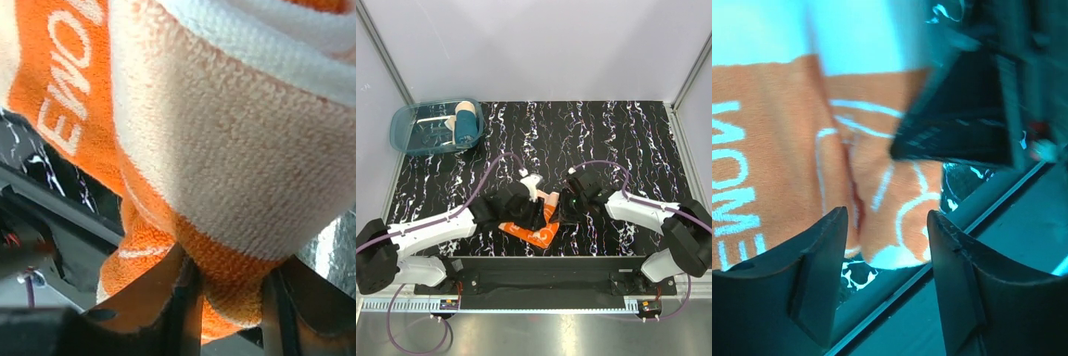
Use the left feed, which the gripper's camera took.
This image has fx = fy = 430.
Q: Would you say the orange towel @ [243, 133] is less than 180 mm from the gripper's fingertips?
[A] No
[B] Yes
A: B
